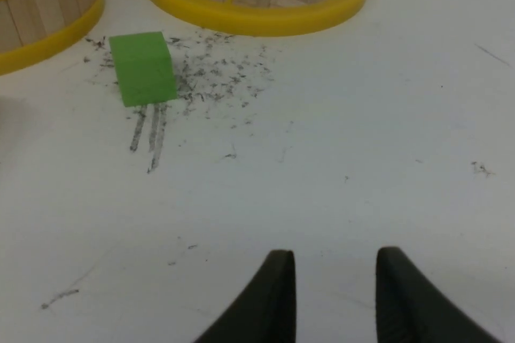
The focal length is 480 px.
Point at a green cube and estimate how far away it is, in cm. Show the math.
Pixel: (142, 68)
Edge pixels: (136, 34), (151, 104)
Span in the image = √((151 - 136)² + (104 - 34)²) = 72 px
Physical span ≈ 4.4 cm
Depth = focal length · physical span / span in the image = 480 · 4.4 / 72 = 29.3 cm
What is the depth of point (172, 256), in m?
0.23
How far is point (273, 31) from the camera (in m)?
0.38
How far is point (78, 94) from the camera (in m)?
0.32
